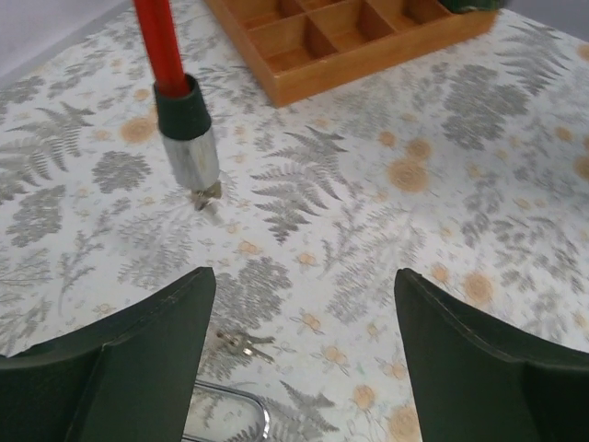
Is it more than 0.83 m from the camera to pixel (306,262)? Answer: no
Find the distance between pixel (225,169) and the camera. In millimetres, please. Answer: 442 mm
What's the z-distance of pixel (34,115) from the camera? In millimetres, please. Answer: 478 mm
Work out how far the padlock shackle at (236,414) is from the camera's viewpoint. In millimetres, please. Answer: 322 mm
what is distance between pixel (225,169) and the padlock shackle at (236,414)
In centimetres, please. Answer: 24.8 cm
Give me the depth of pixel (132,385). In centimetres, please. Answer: 8.3 cm
